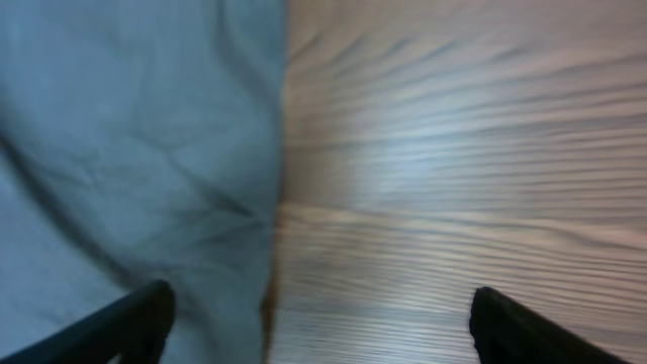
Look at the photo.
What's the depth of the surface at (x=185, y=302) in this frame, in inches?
7.9 inches

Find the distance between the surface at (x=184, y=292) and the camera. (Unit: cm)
20.1 centimeters

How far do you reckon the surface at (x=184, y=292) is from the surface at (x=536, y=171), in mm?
247 millimeters

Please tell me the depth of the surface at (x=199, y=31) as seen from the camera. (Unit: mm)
194 millimeters

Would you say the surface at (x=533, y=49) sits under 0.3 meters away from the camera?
Yes

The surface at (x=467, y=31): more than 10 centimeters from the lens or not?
Yes

